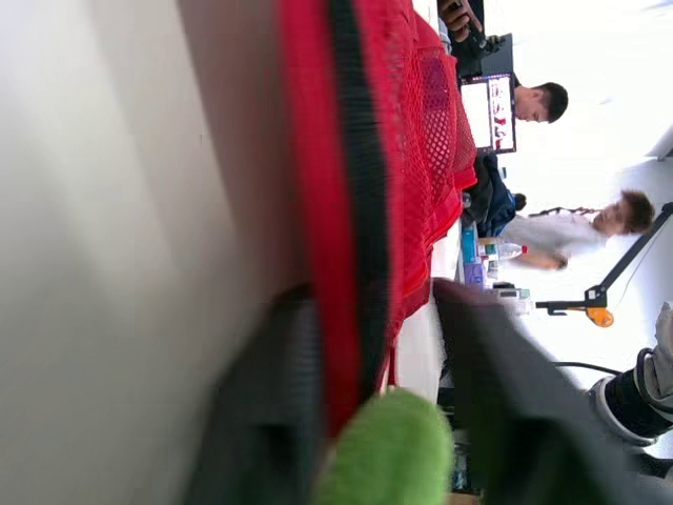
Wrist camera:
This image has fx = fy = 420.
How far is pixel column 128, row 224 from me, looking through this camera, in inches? Estimated at 2.6 inches.
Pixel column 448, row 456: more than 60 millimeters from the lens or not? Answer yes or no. Yes.
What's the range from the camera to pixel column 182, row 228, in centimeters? Pixel column 182, row 228 sits about 7.1 centimeters away.
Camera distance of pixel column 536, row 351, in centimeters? Around 7.0 centimeters.
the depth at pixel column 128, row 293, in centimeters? Depth: 6.4 centimeters.
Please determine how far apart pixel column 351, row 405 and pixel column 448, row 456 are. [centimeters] ~2.1 centimeters
